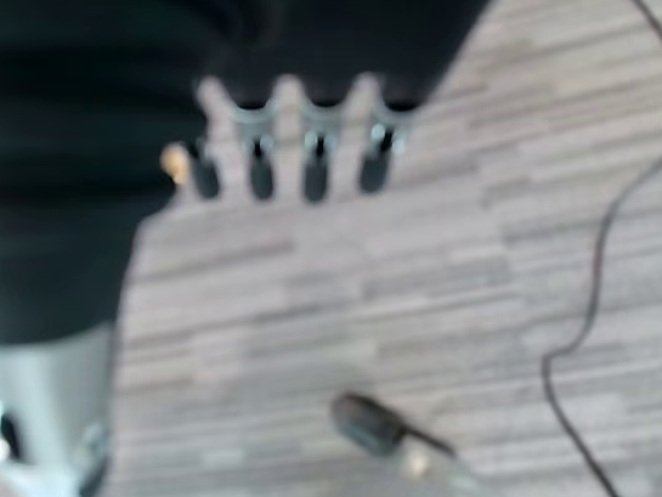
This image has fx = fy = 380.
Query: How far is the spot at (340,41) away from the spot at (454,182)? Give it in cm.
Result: Straight line: 60 cm.
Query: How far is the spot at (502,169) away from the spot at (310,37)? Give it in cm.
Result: Straight line: 63 cm.
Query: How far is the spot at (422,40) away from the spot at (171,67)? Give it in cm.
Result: Straight line: 6 cm.
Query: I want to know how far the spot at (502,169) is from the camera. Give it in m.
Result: About 0.64 m.
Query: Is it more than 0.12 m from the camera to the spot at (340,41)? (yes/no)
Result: No.
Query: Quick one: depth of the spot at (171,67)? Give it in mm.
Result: Roughly 65 mm from the viewpoint.
